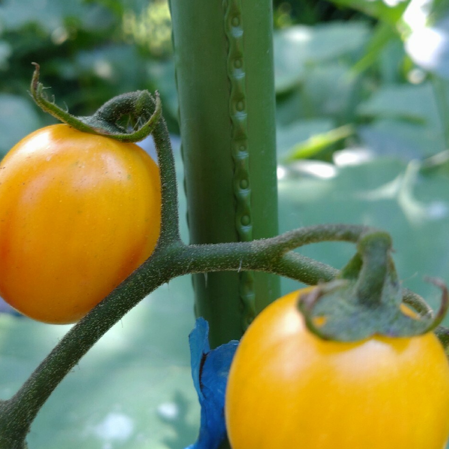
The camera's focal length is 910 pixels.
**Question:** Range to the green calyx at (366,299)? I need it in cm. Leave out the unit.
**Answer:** 11.3

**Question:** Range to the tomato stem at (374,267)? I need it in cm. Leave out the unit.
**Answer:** 11.1

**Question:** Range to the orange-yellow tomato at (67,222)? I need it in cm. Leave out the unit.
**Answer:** 12.8

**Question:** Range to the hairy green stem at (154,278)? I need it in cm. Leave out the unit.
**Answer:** 13.0

